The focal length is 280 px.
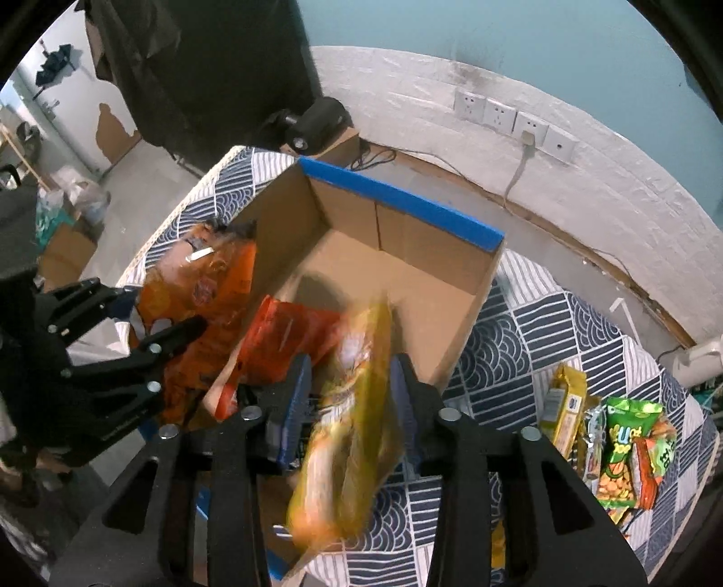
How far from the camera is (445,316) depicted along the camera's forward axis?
28.3cm

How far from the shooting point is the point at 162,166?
128.8 centimetres

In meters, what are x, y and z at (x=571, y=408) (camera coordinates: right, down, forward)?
(0.211, 0.110, 0.185)

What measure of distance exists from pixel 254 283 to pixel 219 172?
0.923 feet

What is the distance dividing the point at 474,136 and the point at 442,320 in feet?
2.080

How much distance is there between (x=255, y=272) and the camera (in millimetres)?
302

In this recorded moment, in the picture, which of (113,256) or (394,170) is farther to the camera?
(113,256)

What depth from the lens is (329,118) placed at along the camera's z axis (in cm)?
79.5

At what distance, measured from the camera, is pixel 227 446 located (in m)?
0.061

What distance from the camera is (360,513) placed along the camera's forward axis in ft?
0.260

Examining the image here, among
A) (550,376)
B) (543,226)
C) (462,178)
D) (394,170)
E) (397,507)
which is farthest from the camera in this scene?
(394,170)

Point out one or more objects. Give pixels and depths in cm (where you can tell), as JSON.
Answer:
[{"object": "long yellow cracker pack", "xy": [348, 434]}, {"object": "box", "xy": [407, 253], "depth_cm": 30.1}, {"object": "red bag", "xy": [285, 339], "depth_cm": 27.6}]

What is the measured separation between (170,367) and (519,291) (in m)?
0.333

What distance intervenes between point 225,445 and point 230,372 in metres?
0.250

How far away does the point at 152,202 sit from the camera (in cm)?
114.7

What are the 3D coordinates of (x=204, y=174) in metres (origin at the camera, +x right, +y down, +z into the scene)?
(-0.661, -0.533, 1.060)

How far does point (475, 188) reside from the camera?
2.572 ft
